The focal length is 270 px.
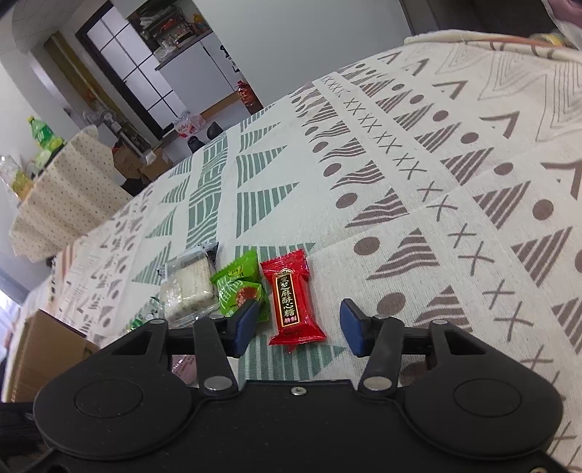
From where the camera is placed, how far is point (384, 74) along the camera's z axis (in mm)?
317

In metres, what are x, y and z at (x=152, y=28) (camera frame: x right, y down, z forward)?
(-1.515, -2.192, 1.869)

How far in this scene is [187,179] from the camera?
1.380ft

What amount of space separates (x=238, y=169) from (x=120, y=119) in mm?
3189

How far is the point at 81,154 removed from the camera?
2.291 ft

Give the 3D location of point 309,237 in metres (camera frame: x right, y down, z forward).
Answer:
(0.009, -0.002, 0.207)

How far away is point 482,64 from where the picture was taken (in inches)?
8.54

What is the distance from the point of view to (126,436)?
0.03 m

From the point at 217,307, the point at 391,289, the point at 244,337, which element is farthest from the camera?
the point at 217,307

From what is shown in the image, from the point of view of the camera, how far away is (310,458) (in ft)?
0.12

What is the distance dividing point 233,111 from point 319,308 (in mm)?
2302

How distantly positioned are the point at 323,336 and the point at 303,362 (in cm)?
2.0

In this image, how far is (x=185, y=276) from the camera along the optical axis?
0.21 m

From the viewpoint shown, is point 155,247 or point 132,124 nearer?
point 155,247

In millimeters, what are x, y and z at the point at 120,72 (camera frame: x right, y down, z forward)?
(-2035, -1916, 2165)

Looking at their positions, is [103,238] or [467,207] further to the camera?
[103,238]

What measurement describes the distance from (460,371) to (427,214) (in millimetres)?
134

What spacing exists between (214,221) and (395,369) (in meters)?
0.27

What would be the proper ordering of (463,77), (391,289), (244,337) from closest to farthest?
(244,337) < (391,289) < (463,77)

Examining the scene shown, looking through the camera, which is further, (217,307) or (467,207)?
(217,307)

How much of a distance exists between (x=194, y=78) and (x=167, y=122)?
949 millimetres

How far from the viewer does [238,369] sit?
16.2 centimetres

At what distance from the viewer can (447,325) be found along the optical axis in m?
0.08
